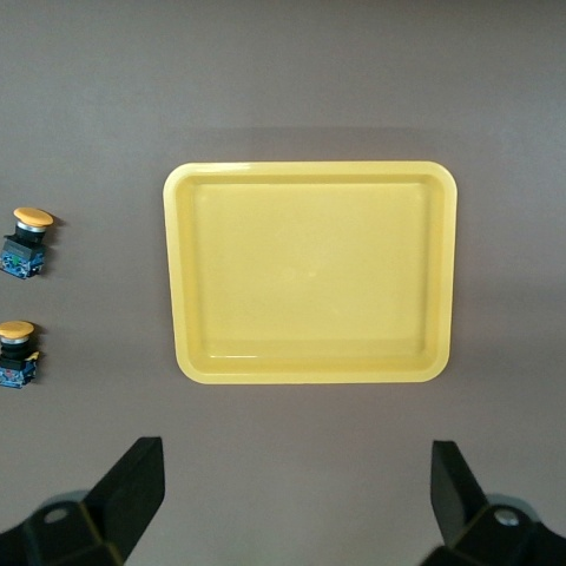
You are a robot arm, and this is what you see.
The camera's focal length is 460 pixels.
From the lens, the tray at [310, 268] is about five hundred sixty-one millimetres away.
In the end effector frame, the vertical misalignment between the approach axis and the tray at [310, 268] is thirty-four millimetres up.
